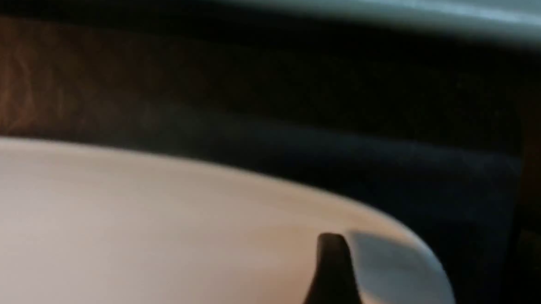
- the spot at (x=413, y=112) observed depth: 132 mm
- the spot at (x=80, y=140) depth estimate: 143 mm
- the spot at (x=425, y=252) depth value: 134 mm
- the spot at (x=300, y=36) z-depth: 133 mm
